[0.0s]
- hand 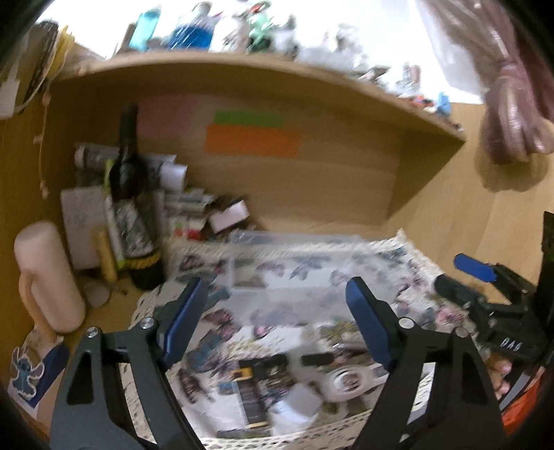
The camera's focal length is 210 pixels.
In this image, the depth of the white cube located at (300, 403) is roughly 0.145 metres.
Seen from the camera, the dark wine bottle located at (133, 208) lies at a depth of 0.243 metres.
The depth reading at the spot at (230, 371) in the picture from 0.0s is 0.198 metres.
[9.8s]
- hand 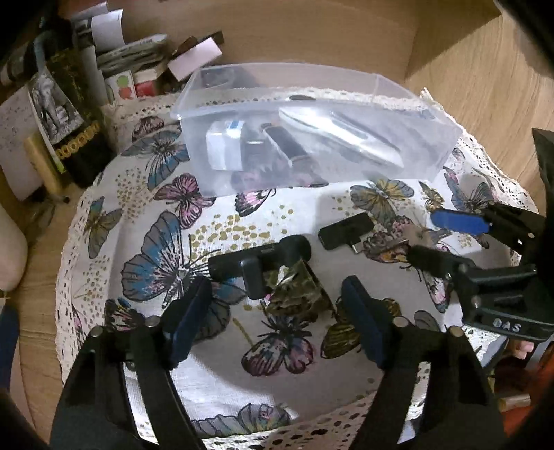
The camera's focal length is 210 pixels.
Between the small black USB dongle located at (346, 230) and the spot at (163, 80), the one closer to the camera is the small black USB dongle located at (346, 230).
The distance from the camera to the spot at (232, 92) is 0.238 metres.
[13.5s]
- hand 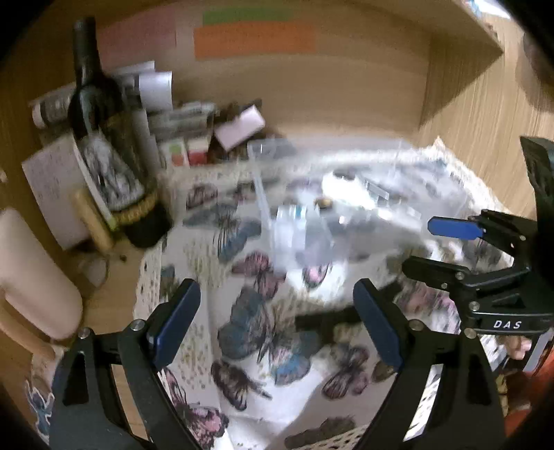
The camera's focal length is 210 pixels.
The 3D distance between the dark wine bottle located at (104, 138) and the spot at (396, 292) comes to 0.320 metres.
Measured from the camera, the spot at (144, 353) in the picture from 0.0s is 0.053 metres away.
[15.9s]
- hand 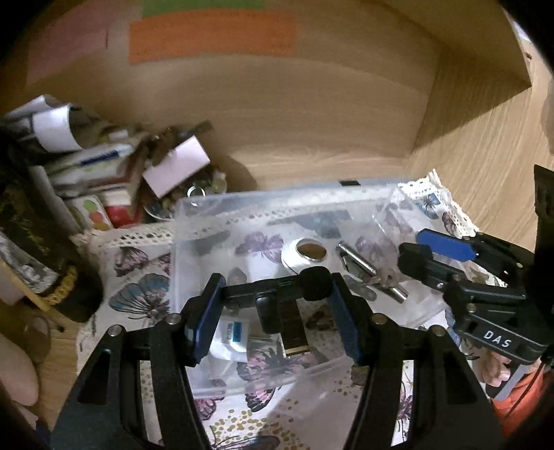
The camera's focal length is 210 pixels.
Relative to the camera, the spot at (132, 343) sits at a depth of 0.061 metres.
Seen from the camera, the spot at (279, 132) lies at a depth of 0.292 metres.
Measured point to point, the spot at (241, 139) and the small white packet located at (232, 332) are 0.246 metres apart.
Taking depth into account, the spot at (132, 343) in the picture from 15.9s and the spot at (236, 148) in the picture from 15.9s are 0.275 metres apart.
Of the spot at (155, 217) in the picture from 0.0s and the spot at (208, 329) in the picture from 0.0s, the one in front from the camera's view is the spot at (208, 329) in the picture from 0.0s.
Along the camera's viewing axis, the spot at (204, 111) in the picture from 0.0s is 0.380 metres out.
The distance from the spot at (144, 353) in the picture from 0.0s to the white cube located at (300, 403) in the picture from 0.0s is 0.169 metres.
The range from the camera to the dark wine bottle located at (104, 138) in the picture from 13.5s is 0.136 metres.
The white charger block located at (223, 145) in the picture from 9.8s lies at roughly 0.123 metres from the camera.
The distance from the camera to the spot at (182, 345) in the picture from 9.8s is 0.068 metres.
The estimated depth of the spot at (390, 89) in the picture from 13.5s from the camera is 0.358 metres.
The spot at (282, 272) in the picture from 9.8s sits 0.124 metres from the camera.
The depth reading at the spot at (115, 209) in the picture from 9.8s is 0.146 metres.
